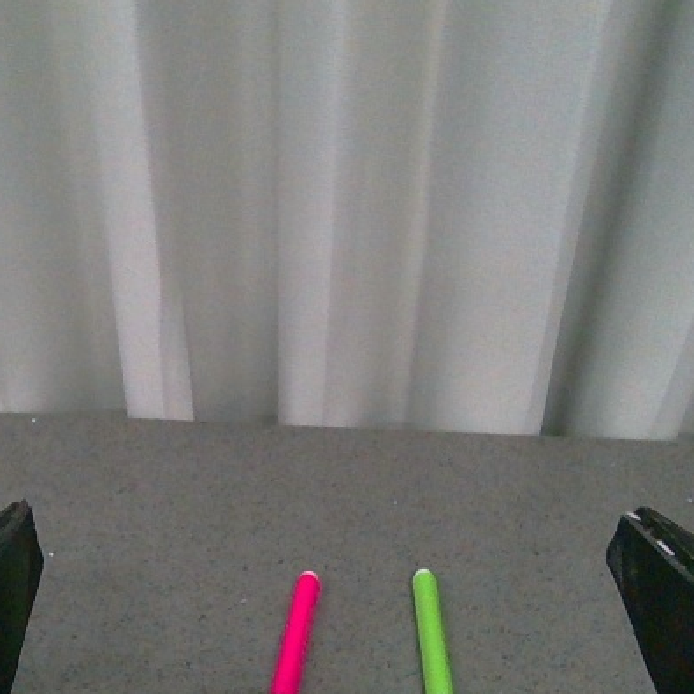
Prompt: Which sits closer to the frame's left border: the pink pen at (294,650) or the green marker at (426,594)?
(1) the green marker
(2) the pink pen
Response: 2

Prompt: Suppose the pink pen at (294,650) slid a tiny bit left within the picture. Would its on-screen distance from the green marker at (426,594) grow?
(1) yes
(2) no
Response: 1

